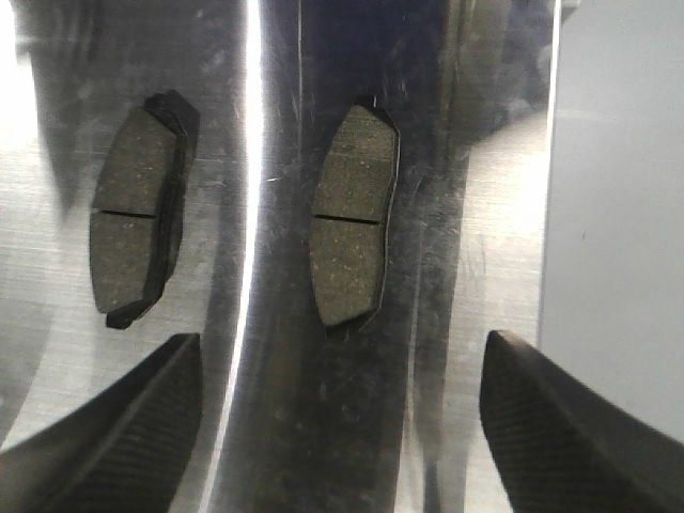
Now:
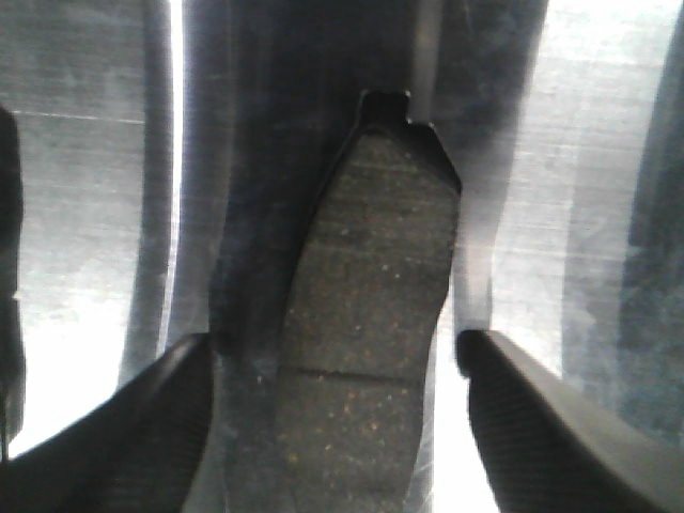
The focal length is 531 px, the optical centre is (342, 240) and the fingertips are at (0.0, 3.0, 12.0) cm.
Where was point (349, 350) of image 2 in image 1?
[345, 205]
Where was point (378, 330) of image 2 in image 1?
[359, 194]
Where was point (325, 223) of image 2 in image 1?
[336, 142]
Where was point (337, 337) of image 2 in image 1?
[339, 198]
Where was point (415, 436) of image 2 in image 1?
[377, 251]
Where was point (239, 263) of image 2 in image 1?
[297, 177]
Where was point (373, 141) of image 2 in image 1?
[357, 107]
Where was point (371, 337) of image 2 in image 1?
[355, 198]
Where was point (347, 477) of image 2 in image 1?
[343, 277]
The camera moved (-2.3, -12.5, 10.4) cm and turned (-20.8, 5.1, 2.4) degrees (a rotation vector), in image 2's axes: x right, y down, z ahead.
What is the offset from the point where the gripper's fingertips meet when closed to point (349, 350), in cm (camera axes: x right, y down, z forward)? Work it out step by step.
In image 1: (345, 205)
Lens distortion: small
Corrected for the turn = (345, 205) rotated by (20.8, -5.1, -2.4) degrees = (289, -2)
Shift in y = -2 - 350 = -352 px
Pixels from centre = -2 - 240 = -242 px
Depth = (focal length * move down - pixels from centre * move ahead) / shift = (531 * (-12.5) - (-242) * 10.4) / (-352) = (-6637.5 - (-2516.8)) / (-352) = -4120.7 / (-352) = 11.7 cm
Right of the camera = (x - centre x) * depth / focal length = (349 - 342) * 11.7 / 531 = 0.2 cm
Down from the camera = (y - centre y) * depth / focal length = (350 - 240) * 11.7 / 531 = 2.4 cm
Offset = (right, down, depth) - fingertips = (0.2, 2.4, 11.7) - (0.0, 3.0, 12.0) = (0.2, -0.6, -0.3) cm
Would the fingertips close on that exact spot? yes
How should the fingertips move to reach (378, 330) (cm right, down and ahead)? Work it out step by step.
In image 1: (359, 194)
Lens distortion: small
Corrected for the turn = (359, 194) rotated by (20.8, -5.1, -2.4) degrees = (304, -16)
Shift in y = -16 - 330 = -346 px
Pixels from centre = -16 - 240 = -256 px
Depth = (focal length * move down - pixels from centre * move ahead) / shift = (531 * (-12.5) - (-256) * 10.4) / (-346) = (-6637.5 - (-2662.4)) / (-346) = -3975.1 / (-346) = 11.5 cm
Right of the camera = (x - centre x) * depth / focal length = (378 - 342) * 11.5 / 531 = 0.8 cm
Down from the camera = (y - centre y) * depth / focal length = (330 - 240) * 11.5 / 531 = 1.9 cm
Offset = (right, down, depth) - fingertips = (0.8, 1.9, 11.5) - (0.0, 3.0, 12.0) = (0.8, -1.1, -0.5) cm
Would the fingertips close on that exact spot? maybe
